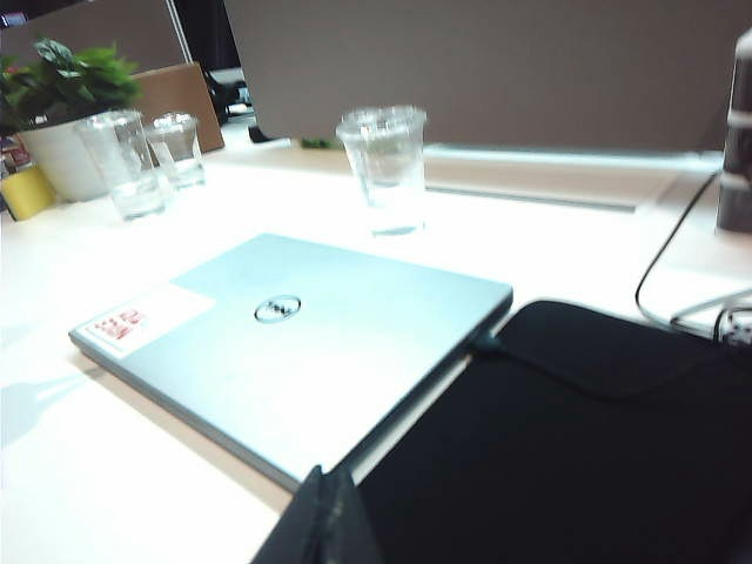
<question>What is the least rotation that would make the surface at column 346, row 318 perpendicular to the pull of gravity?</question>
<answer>0°</answer>
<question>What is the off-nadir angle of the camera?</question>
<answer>62°</answer>
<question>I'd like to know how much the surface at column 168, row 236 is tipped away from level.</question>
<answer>0°</answer>
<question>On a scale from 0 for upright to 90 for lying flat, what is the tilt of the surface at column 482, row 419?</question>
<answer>88°</answer>
